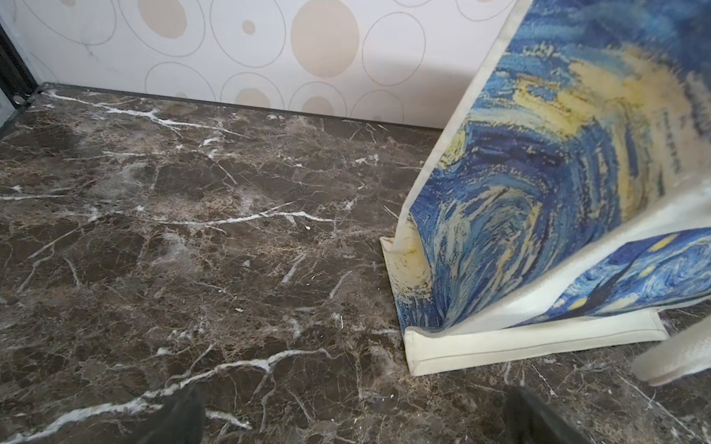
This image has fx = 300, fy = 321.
Prompt: How much distance separates the camera from the bag at (532, 174) in centimetres?
Response: Around 18.6 cm

Prompt: Estimate the distance from the camera to pixel (89, 291). I need it in centimetres.
Response: Around 27.5 cm

Prompt: When you look at this picture and think about how far things are from the camera, which would you say is nearer, pixel (305, 361) or pixel (308, 281)?
Response: Pixel (305, 361)

Prompt: What depth does the camera see pixel (312, 206) at in centimetres?
Response: Around 39.2 cm

Prompt: depth of pixel (442, 215)
I need it in centimetres.
Response: Around 26.4 cm

Prompt: Please identify which of pixel (446, 142) and pixel (444, 387) is nearest the camera.
Response: Pixel (446, 142)

Prompt: Estimate the distance that separates the bag at (532, 174) and pixel (305, 361). I need it in centimetres.
Response: Around 23.4 cm

